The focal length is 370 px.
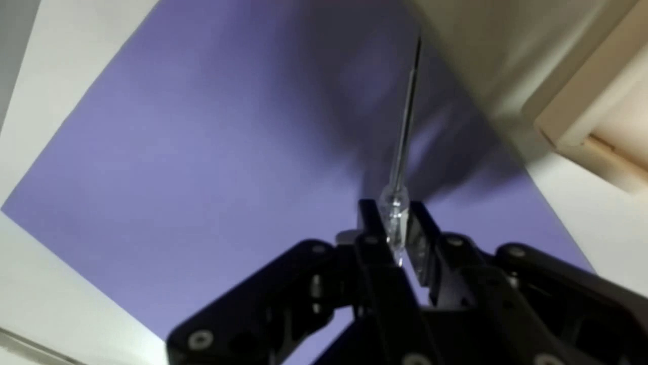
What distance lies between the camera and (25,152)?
208 mm

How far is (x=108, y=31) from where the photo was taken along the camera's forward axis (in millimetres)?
167

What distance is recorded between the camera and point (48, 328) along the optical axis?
11.15 inches

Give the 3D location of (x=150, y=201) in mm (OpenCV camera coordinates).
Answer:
(-98, 10, 208)

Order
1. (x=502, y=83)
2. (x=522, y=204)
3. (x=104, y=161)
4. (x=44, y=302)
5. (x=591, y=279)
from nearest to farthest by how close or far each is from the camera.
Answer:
1. (x=591, y=279)
2. (x=502, y=83)
3. (x=522, y=204)
4. (x=104, y=161)
5. (x=44, y=302)

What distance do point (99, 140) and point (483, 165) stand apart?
191 mm

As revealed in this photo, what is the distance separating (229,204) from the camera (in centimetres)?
19.9

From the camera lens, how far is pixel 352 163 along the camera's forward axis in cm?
17.6

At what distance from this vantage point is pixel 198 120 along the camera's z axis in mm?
179

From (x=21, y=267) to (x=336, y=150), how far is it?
0.789 ft

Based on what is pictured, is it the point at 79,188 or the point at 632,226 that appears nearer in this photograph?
the point at 632,226

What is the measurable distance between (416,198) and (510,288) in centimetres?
8.5

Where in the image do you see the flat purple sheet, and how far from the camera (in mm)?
(202, 177), 194 mm

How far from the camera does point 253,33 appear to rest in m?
0.156

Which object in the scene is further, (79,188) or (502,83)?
(79,188)

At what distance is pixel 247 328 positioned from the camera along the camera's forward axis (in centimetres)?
8.6

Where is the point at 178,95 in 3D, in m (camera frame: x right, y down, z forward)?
(-0.069, -0.042, 0.175)

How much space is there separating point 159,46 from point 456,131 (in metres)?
0.136

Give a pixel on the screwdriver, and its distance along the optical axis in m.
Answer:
(405, 126), 0.162 m
